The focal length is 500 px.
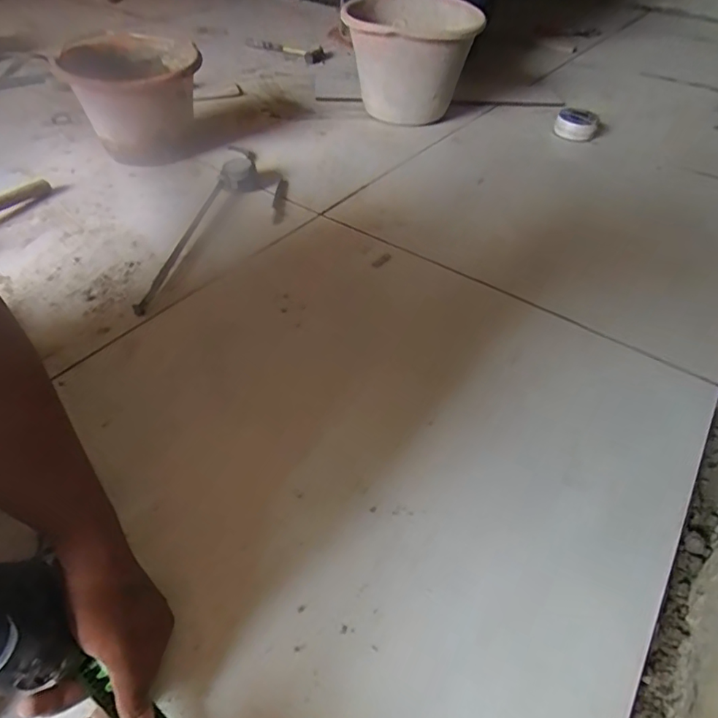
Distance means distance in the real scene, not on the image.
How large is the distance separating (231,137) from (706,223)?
1030 millimetres

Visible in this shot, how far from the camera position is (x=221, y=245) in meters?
0.776

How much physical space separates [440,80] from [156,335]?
2.830 ft

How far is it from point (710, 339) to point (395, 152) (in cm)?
77.7

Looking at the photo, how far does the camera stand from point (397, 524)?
17.77 inches

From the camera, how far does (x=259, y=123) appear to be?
1121 millimetres

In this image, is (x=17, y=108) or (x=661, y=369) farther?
(x=17, y=108)

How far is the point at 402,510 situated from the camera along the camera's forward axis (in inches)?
18.06

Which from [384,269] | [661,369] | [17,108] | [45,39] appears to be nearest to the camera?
[661,369]

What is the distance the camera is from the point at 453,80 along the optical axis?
112.8cm

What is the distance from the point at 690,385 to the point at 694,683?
335mm

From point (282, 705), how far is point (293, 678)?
0.057 ft

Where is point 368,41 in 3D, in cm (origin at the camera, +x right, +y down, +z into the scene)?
(2.0, -67.0, 104.4)

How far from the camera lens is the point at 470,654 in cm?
38.2

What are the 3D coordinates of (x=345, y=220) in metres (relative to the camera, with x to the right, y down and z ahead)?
(-0.022, -0.233, 0.842)

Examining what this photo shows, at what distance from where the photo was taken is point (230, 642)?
1.266ft

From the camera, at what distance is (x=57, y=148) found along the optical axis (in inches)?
39.89

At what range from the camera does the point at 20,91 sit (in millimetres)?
1277

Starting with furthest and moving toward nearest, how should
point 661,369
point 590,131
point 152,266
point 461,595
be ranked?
1. point 590,131
2. point 152,266
3. point 661,369
4. point 461,595

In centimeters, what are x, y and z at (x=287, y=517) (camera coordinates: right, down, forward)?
(-6.5, 14.3, 45.7)

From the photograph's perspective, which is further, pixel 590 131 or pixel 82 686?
pixel 590 131

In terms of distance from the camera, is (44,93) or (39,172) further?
(44,93)

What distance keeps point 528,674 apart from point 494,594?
0.193ft
